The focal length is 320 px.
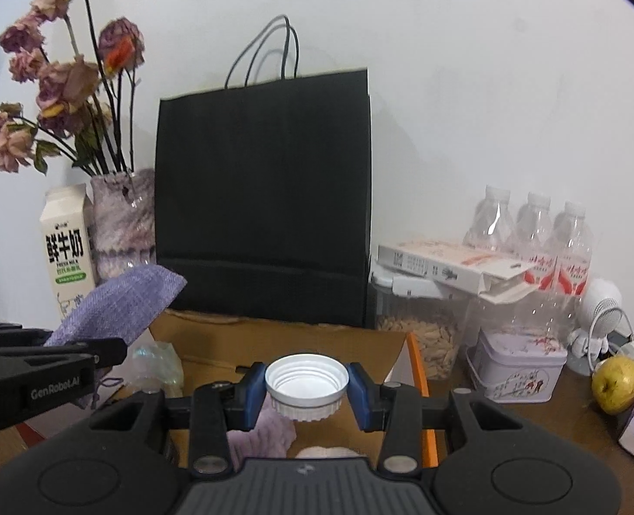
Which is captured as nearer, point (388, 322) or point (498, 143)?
point (388, 322)

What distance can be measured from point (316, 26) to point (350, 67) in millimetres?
84

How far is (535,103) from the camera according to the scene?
1.072ft

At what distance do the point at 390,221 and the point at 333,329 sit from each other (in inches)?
6.73

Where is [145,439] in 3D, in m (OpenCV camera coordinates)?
(-0.039, 0.040, 0.056)

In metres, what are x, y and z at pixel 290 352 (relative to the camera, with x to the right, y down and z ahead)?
(-0.029, 0.101, 0.336)

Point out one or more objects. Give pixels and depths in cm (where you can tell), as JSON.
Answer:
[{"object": "apple", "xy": [616, 385]}, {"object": "white screw cap", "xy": [306, 382], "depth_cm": 11.3}, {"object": "tin", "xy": [517, 367], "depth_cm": 27.6}, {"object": "white carton", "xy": [449, 263], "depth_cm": 28.0}, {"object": "nut jar", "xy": [432, 328], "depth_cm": 32.3}]

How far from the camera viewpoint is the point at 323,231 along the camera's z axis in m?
0.311

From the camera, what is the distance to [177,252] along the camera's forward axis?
1.183ft

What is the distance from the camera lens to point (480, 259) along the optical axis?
288 millimetres

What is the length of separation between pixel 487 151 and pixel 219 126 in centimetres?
32.6

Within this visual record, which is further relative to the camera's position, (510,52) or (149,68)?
(149,68)

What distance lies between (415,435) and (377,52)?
0.435 metres

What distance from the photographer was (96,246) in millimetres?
366

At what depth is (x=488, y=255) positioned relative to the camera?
1.021ft

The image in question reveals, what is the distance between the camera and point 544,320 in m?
0.342

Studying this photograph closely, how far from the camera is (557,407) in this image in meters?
0.267
